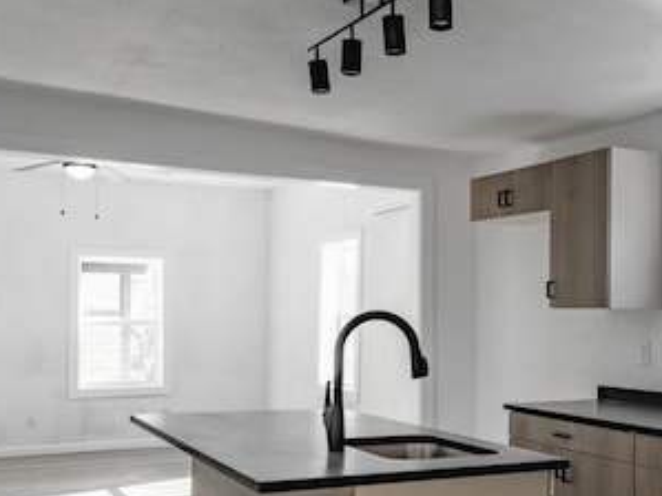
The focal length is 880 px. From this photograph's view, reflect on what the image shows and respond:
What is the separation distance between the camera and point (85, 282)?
859cm

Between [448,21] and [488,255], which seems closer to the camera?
[448,21]

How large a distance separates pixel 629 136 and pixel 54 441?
19.8 ft

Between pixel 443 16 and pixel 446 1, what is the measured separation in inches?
1.8

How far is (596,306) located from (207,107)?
7.19 feet

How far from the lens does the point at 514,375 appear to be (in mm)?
5267

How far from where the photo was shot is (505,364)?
535 cm

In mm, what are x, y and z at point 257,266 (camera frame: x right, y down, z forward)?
(-716, 203, 9120)

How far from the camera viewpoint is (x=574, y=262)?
4150 mm

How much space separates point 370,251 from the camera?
6.99m

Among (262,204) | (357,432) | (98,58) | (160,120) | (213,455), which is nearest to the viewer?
(213,455)

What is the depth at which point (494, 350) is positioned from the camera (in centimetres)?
547

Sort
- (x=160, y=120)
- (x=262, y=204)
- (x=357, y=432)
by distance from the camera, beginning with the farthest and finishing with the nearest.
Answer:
(x=262, y=204)
(x=160, y=120)
(x=357, y=432)

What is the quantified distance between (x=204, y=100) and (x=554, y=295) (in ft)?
6.47

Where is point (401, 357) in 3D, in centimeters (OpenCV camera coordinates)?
(52, 79, 630)

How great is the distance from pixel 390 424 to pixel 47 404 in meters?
5.79

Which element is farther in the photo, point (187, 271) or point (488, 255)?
point (187, 271)

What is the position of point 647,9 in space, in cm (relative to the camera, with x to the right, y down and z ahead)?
(107, -81, 291)

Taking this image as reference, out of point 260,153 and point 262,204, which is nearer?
point 260,153

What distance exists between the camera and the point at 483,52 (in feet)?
11.5

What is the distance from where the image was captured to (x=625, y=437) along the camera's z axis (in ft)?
11.2

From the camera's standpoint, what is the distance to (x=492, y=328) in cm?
550

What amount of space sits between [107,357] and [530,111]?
18.0 ft
